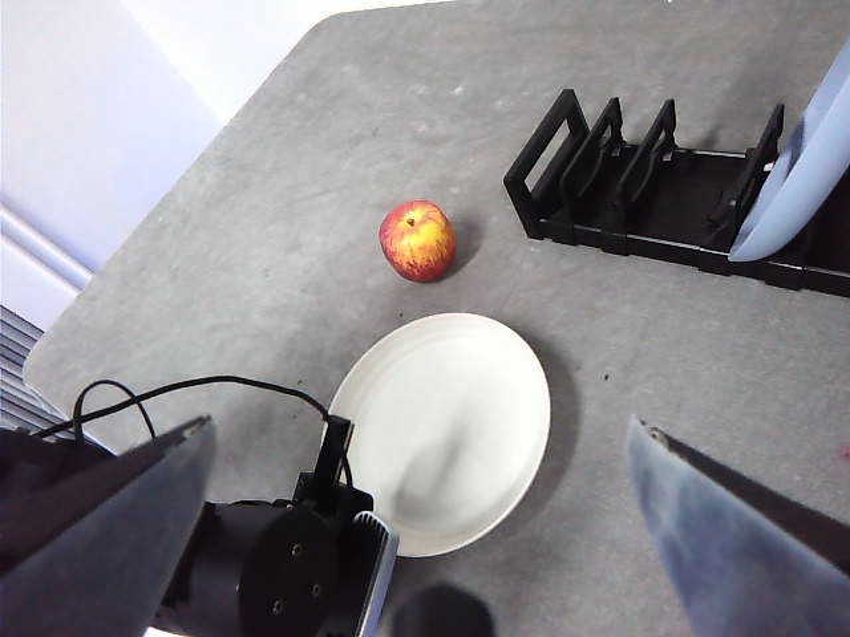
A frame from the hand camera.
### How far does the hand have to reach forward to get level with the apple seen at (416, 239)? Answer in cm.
43 cm

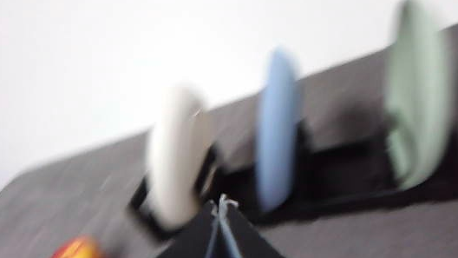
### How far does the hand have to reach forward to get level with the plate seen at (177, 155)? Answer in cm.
29 cm

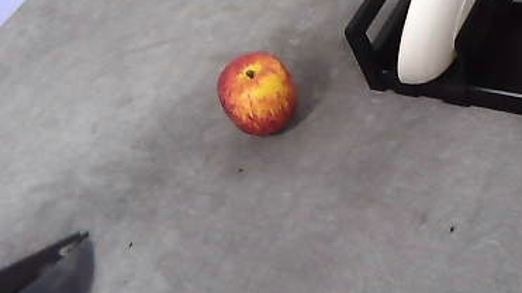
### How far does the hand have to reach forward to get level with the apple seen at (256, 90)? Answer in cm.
42 cm

